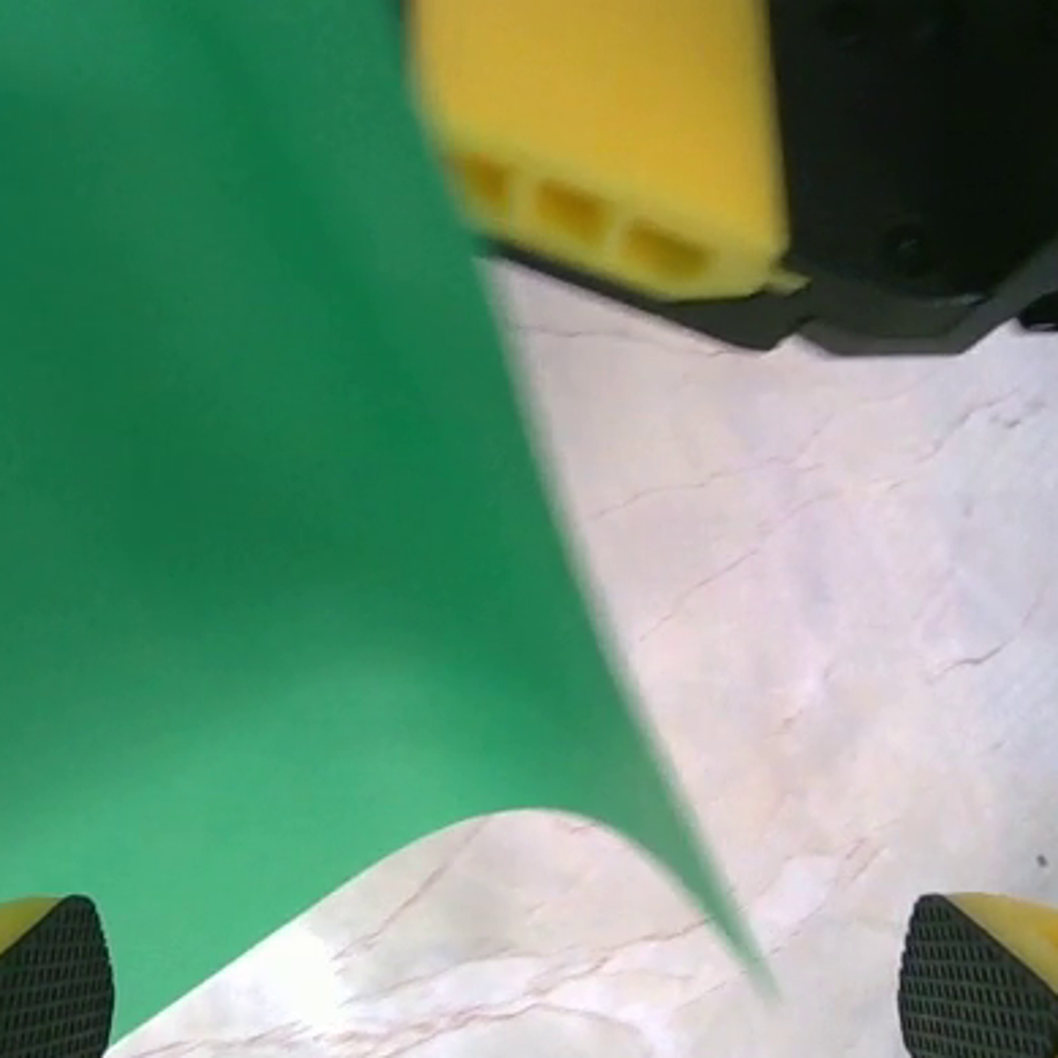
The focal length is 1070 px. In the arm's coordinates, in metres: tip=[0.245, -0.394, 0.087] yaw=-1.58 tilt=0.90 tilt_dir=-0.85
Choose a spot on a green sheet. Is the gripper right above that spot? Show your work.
Green sheet: pixel (101, 550)
Spot straight below the gripper: (156, 848)
Gap right in the image ≈ -0.009 m
Gap up in the image ≈ 0.040 m
Image right, in the arm's axes = (cos(yaw), sin(yaw)) = (cos(-1.58), sin(-1.58)) = (-0.009, -1.000)
Image up, in the arm's axes = (-sin(yaw), cos(yaw)) = (1.000, -0.009)
Move = gap right * image right + gap up * image up = -0.009 * (-0.009, -1.000) + 0.040 * (1.000, -0.009) = (0.040, 0.009) m
Goal = tip + move = (0.245, -0.394) + (0.040, 0.009) = (0.285, -0.385) m
Distance to move = sqrt(0.040^2 + 0.009^2) = 0.041 m
Lined up (within 0.02 m)? 0.041 >= 0.02, so no
